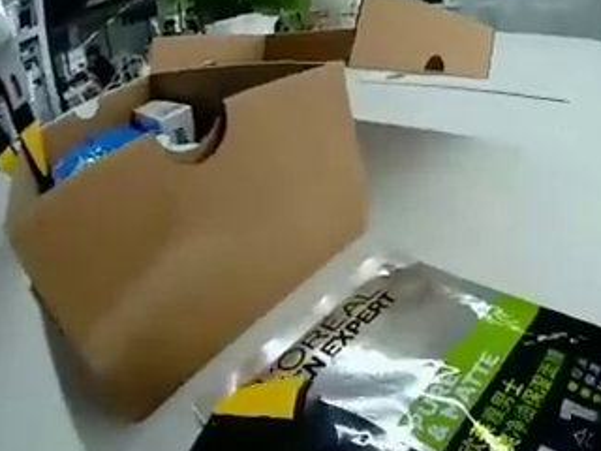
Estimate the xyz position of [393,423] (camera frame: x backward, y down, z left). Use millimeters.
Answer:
(-111, 63, -25)

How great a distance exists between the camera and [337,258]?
0.200m

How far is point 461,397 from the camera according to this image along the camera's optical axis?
0.362 feet

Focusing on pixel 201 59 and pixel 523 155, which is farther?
pixel 201 59

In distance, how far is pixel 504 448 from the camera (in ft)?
0.297

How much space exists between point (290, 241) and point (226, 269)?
0.034 metres

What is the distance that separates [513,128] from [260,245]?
0.246 m

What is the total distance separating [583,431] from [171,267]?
14.7 cm

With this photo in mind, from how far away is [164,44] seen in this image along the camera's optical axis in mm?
380

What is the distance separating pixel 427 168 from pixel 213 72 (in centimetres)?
16.8

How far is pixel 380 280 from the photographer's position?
0.564 ft

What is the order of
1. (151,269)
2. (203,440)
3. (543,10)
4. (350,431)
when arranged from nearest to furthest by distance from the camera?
(203,440) → (350,431) → (151,269) → (543,10)

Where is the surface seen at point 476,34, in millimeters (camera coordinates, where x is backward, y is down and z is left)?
(-224, -130, -110)

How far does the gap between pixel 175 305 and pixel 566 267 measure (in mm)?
168

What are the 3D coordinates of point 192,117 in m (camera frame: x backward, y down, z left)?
(-0.296, -0.080, 0.090)

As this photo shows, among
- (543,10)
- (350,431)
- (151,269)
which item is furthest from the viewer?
(543,10)

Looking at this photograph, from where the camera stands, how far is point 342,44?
36.1 cm

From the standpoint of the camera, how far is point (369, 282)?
6.85 inches

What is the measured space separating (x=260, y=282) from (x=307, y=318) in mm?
25

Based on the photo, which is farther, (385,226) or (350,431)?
(385,226)

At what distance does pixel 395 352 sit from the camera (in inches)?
5.30

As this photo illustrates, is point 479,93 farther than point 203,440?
Yes

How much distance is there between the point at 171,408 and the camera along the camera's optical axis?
146 millimetres
